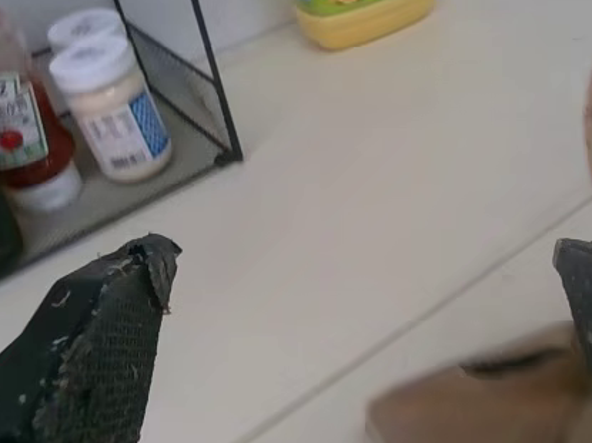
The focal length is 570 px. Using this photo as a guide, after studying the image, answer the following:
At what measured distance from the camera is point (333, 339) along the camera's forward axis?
0.297 meters

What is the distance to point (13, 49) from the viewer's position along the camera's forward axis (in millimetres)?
361

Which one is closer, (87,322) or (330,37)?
(87,322)

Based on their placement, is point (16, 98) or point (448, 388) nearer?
point (448, 388)

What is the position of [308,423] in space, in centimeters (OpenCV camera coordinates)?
(0.6, 9.5, 26.6)

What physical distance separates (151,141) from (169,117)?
8.7cm

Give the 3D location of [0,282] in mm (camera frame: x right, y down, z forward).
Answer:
(-194, 40, 376)

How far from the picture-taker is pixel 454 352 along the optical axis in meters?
0.277

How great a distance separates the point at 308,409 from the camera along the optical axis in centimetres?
27.0

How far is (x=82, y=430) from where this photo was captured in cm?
6.8

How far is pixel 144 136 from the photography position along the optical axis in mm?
406

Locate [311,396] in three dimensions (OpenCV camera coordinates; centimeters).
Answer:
(0.8, 8.5, 27.5)

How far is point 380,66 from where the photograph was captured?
0.499 meters

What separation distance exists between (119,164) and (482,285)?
26.5 centimetres

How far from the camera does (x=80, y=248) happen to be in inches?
15.29

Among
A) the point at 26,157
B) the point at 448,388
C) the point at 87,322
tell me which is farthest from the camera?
the point at 26,157

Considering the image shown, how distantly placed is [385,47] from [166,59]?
0.211 meters

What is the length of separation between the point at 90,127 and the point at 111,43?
0.197ft

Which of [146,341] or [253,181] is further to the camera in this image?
[253,181]

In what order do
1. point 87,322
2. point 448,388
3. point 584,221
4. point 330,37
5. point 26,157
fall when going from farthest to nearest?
point 330,37
point 26,157
point 584,221
point 448,388
point 87,322

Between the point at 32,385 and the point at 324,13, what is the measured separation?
0.488 metres

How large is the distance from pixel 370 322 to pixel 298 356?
42 mm

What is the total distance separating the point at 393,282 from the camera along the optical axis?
31.7 cm
